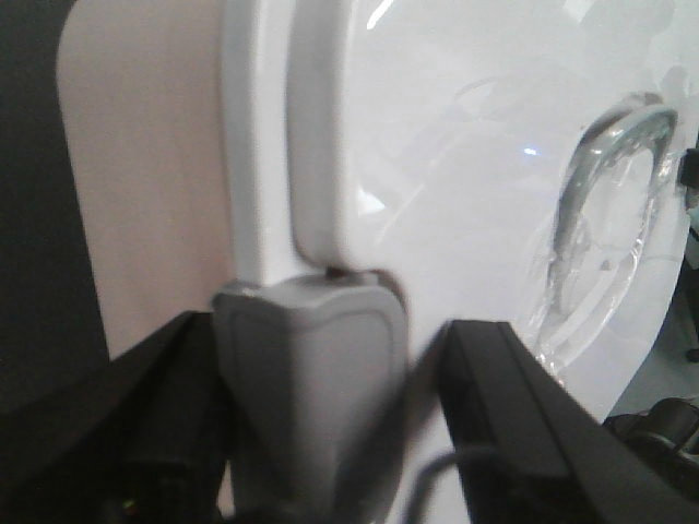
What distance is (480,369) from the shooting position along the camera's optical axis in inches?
3.63

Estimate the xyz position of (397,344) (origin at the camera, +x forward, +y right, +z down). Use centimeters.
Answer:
(9.7, 1.1, 1.9)

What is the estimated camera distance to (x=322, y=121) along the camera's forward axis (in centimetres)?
7.9

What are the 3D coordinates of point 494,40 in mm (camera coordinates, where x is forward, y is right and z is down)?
(104, 30, -38)

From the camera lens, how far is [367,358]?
91mm

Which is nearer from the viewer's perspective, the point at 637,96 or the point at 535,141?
the point at 535,141

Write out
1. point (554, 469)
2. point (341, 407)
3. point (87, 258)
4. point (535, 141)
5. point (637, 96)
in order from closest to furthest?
1. point (554, 469)
2. point (341, 407)
3. point (535, 141)
4. point (637, 96)
5. point (87, 258)

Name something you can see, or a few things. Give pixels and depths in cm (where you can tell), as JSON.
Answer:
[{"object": "clear curved handle", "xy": [570, 197]}, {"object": "glossy white lid", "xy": [437, 186], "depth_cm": 10.1}, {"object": "grey plastic latch clip", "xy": [311, 382], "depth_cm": 8.3}]

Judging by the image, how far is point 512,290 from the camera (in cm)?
13.6

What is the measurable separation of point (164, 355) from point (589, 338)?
0.210 metres

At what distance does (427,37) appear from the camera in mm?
89

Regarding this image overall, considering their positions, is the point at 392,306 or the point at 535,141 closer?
the point at 392,306

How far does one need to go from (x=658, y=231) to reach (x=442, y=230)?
8.23 inches

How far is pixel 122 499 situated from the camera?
2.77 inches

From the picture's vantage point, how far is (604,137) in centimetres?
15.7

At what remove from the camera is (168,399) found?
0.085 meters

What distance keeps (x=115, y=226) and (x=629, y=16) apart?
0.474ft
